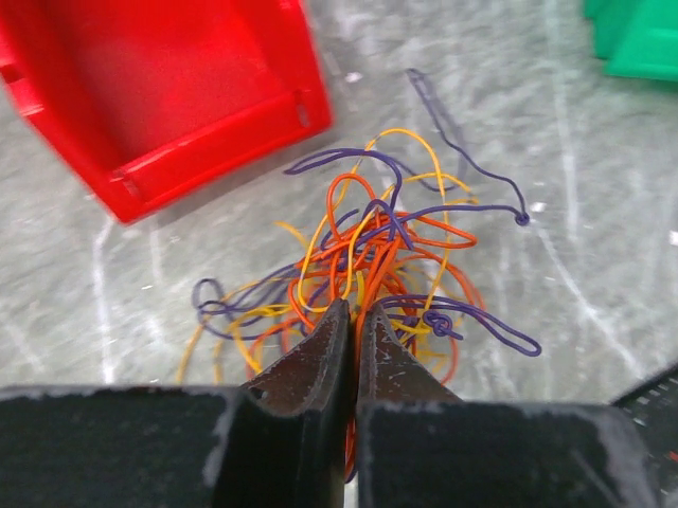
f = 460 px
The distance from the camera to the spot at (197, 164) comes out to 9 in.
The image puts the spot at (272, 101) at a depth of 9 in.
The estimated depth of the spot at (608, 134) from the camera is 12 in.
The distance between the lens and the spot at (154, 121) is 10 in.
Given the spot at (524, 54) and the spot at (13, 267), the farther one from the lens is the spot at (524, 54).
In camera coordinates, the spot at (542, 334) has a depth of 11 in.
